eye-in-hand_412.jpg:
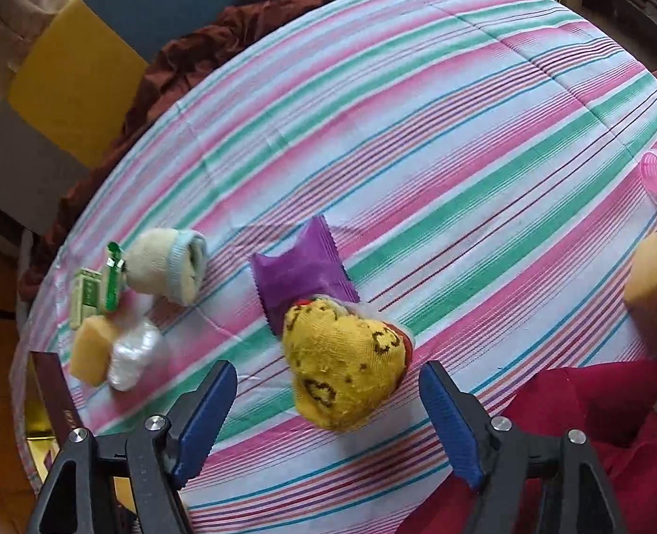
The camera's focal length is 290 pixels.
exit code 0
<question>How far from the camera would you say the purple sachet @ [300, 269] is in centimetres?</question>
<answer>16.1</answer>
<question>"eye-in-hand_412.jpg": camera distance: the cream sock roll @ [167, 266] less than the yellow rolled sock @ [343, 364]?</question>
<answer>no</answer>
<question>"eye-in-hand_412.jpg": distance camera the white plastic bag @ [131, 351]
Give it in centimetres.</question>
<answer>18.8</answer>
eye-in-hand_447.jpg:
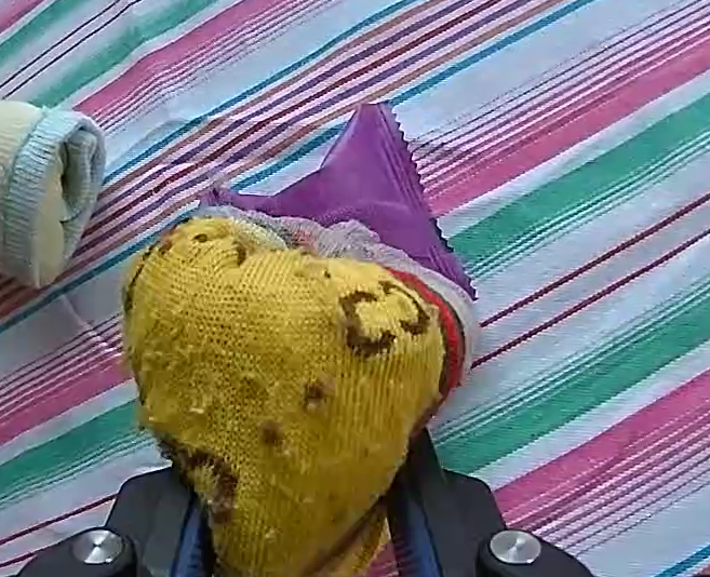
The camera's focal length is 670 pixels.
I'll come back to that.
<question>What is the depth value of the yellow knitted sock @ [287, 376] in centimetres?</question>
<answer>8.5</answer>
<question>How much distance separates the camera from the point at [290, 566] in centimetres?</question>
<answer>9.1</answer>
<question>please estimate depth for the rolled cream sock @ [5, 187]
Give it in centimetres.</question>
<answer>17.9</answer>
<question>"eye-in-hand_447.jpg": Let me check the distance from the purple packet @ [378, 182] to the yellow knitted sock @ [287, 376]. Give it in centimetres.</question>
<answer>8.2</answer>
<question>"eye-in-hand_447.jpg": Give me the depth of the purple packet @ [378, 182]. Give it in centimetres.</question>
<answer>15.7</answer>
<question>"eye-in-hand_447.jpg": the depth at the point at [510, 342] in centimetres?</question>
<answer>16.4</answer>
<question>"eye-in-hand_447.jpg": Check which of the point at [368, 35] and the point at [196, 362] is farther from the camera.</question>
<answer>point at [368, 35]</answer>
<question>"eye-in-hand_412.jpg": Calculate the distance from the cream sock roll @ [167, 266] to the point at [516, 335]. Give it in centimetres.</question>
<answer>23.4</answer>
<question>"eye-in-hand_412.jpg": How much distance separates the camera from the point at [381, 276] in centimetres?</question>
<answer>17.5</answer>
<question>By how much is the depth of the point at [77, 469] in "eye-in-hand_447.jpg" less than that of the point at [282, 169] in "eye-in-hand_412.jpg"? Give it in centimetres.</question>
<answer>3.5</answer>
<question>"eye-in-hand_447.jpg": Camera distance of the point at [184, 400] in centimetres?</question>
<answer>8.9</answer>
